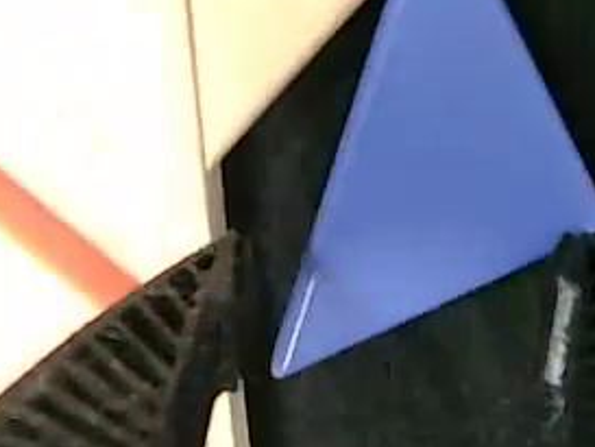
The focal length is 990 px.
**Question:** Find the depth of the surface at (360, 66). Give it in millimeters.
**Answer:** It's 126 mm away.

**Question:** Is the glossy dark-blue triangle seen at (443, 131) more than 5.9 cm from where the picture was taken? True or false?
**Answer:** true

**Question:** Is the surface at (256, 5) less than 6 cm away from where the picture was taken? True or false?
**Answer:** false

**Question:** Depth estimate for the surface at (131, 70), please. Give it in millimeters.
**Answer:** About 125 mm.

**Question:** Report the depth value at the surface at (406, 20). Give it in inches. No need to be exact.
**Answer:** About 5 in.

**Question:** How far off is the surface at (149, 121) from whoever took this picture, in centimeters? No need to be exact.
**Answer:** 13 cm from the camera.

